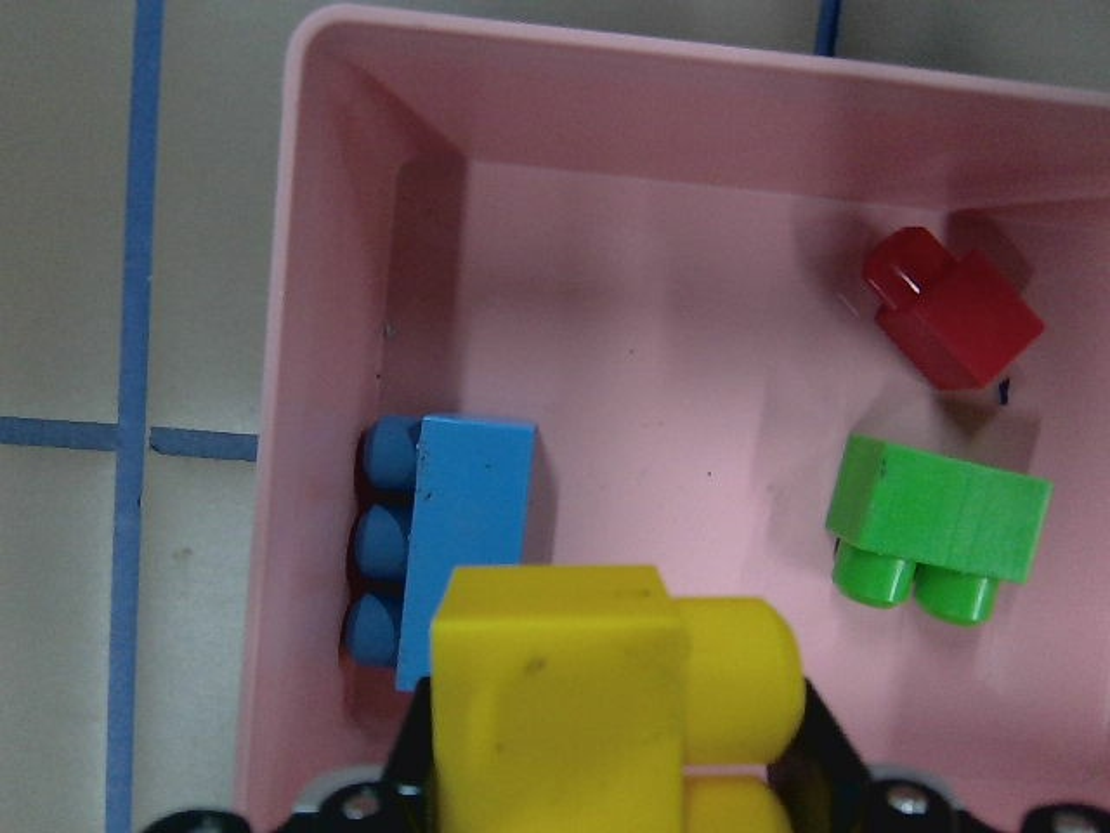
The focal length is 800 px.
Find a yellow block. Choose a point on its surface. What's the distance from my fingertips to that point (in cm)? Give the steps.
Where the fingertips would meet: pixel (622, 708), depth: about 16.0 cm
Yellow block: pixel (557, 660), depth: about 11.5 cm
Ahead = object depth - fingertip depth = 11.5 - 16.0 = -4.5 cm
Right of the fingertips: about -1.3 cm
Down from the fingertips: about -2.3 cm
Distance = sqrt(ahead^2 + right^2 + down^2) = sqrt((-4.5)^2 + (-1.3)^2 + (-2.3)^2) = 5.2 cm
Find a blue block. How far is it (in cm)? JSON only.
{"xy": [476, 460], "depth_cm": 27.1}
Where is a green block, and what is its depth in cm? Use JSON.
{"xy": [946, 524], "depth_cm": 27.7}
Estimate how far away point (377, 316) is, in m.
0.286
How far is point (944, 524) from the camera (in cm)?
27.7
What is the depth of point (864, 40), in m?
0.300
